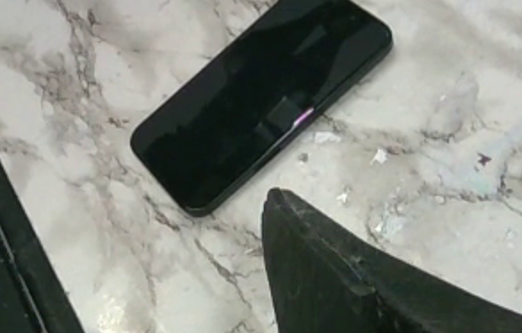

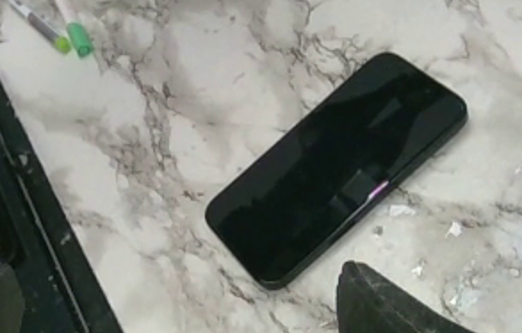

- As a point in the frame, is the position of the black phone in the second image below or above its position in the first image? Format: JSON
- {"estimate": "below"}
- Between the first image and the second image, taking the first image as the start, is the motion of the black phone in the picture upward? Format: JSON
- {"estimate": "no"}
